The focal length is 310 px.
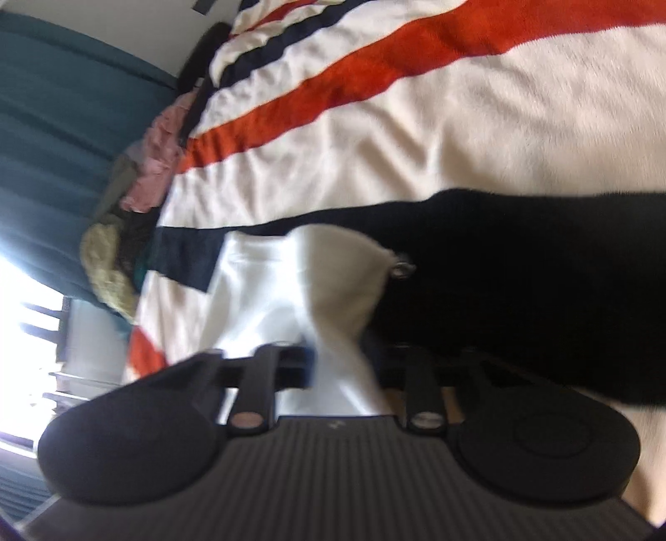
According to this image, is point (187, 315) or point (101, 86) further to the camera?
point (101, 86)

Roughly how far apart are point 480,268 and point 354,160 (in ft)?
0.434

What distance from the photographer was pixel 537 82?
13.5cm

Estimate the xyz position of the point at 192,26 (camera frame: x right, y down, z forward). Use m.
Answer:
(-0.802, -1.273, 1.159)

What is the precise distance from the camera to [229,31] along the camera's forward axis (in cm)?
118.3

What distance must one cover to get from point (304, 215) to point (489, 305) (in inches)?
6.52

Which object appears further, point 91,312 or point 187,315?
point 91,312

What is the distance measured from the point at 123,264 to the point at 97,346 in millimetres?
639

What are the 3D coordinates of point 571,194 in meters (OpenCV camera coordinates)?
(0.112, -0.033, 0.117)

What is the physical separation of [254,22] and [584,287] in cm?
85.1

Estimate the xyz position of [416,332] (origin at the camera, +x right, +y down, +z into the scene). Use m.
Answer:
(0.039, 0.035, 0.152)

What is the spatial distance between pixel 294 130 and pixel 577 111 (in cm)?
27.0

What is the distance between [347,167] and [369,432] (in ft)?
0.666

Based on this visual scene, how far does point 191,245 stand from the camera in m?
0.434

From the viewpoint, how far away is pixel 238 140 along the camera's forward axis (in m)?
0.415

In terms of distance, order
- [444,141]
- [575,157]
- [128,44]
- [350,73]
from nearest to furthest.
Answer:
[575,157] → [444,141] → [350,73] → [128,44]

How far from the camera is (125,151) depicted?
1256 millimetres

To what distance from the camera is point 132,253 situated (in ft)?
3.570

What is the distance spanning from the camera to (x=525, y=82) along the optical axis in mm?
141

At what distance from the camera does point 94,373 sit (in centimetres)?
123.0

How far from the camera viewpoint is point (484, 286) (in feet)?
0.443

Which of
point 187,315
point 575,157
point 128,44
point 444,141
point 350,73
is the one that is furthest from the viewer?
point 128,44

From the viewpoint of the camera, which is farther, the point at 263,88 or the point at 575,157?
the point at 263,88
